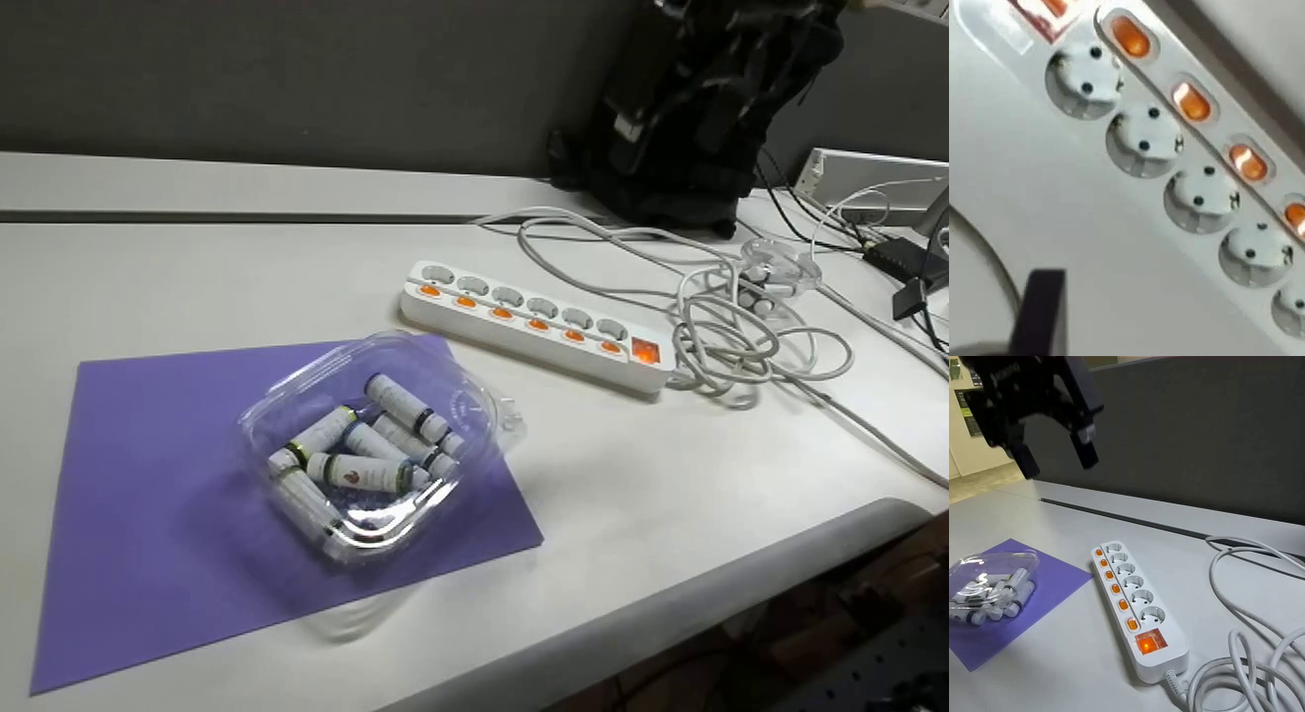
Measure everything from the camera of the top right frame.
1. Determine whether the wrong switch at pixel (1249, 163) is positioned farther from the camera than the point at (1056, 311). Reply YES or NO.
YES
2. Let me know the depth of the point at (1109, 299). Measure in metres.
0.479 m
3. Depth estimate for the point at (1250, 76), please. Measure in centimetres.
40.5 cm
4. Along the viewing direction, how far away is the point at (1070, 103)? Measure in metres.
0.391 m
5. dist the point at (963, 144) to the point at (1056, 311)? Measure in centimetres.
32.7 cm
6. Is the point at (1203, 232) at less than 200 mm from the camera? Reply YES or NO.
NO
